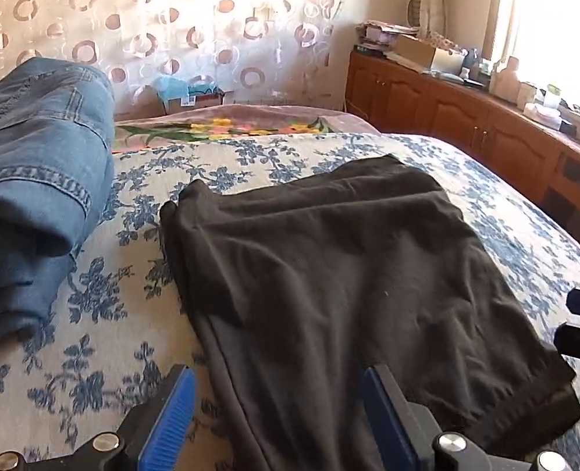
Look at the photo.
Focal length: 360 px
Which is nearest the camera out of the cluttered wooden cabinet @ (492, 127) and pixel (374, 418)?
Pixel (374, 418).

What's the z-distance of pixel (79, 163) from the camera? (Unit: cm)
~17.3 cm.

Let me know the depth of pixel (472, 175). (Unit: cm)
~41.3 cm.

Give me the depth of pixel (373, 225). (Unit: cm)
~24.9 cm.

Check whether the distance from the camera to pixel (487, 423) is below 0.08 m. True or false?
False.

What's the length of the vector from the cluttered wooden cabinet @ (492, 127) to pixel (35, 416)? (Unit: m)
~1.677 m.

